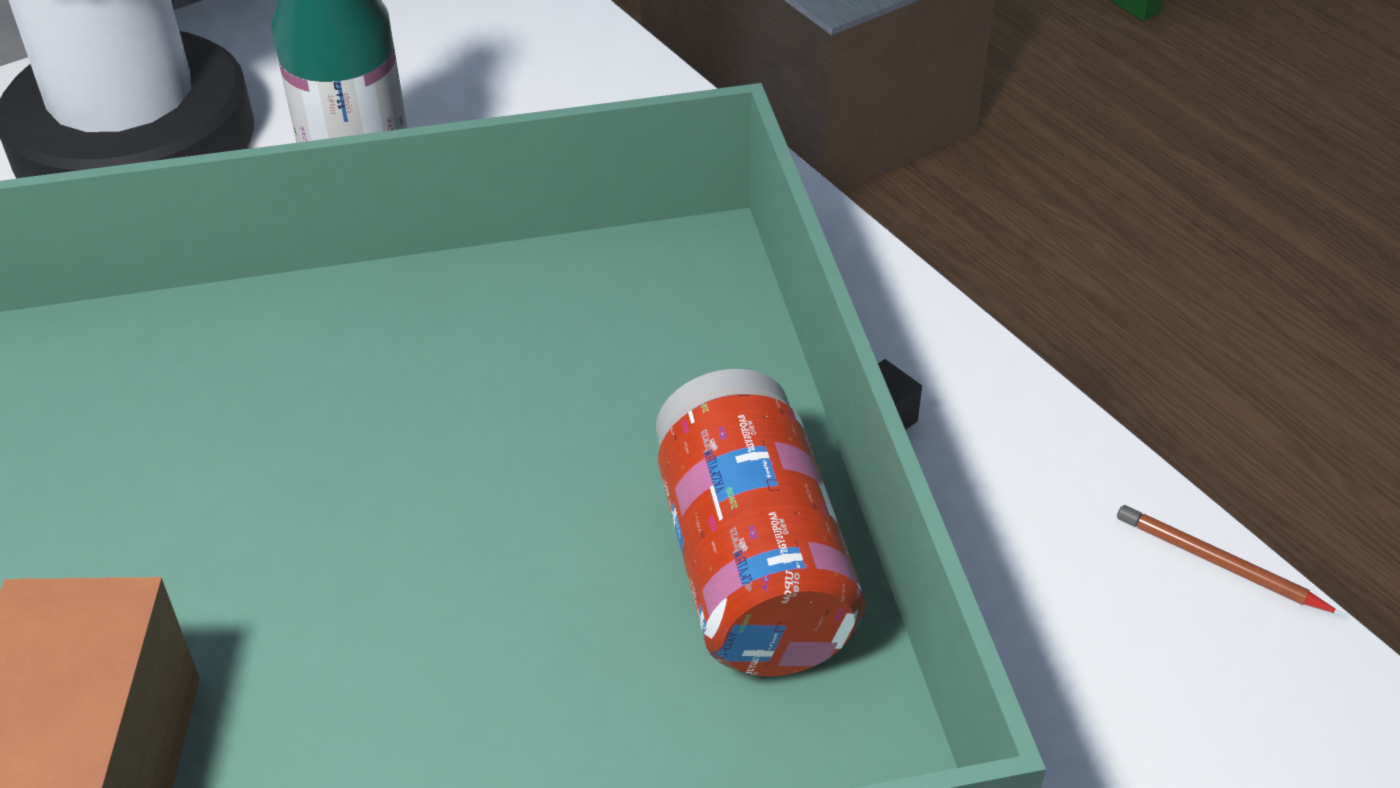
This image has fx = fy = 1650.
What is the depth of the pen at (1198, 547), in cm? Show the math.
Actual span ≈ 9.8 cm
Opposite edges: (1118, 510), (1344, 615)
Apparent span = √((1344 − 1118)² + (615 − 510)²) = 249 px
Depth = focal length × actual span ÷ apparent span = 1650 × 9.8 ÷ 249 = 64.9 cm
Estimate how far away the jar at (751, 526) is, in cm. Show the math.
Actual span ≈ 12.8 cm
Opposite edges: (699, 377), (802, 670)
Apparent span = √((802 − 699)² + (670 − 377)²) = 311 px
Depth = focal length × actual span ÷ apparent span = 1650 × 12.8 ÷ 311 = 67.9 cm
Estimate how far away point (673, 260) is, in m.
0.832
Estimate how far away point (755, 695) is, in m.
0.646
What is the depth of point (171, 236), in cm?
79.9
